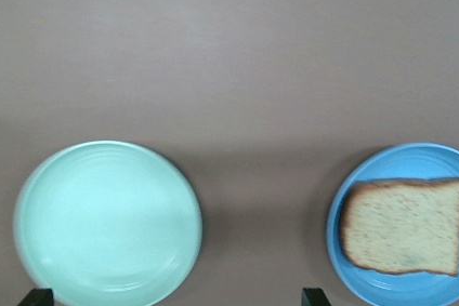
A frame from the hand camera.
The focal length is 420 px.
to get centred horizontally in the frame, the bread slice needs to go left.
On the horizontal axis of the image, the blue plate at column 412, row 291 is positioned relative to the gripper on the right.
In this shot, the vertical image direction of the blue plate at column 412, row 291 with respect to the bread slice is down.
